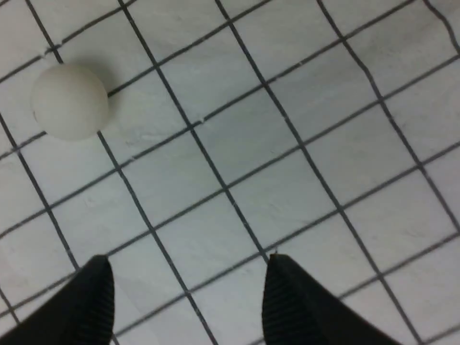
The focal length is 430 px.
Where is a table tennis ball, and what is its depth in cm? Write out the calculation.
Location: (69, 92)
Opposite edges: (65, 64), (73, 140)
Size in pixels = √((73 − 65)² + (140 − 64)²) = 76 px
Real size ≈ 4.1 cm
Depth = focal length × real size / size in pixels = 430 × 4.1 / 76 = 23.2 cm
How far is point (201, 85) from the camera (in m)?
0.239
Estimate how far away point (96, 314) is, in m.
0.098
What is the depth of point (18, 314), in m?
0.250
